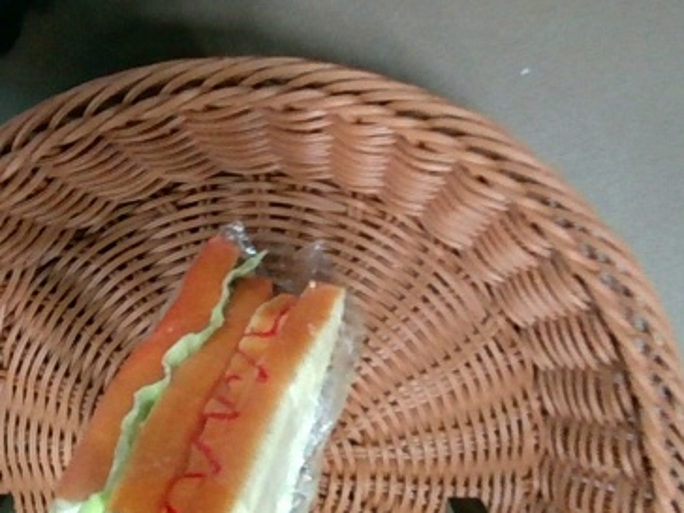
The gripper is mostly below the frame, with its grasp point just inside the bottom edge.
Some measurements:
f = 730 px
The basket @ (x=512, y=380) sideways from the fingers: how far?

3.7 in to the right.

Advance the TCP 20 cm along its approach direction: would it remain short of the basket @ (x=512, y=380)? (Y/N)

N.

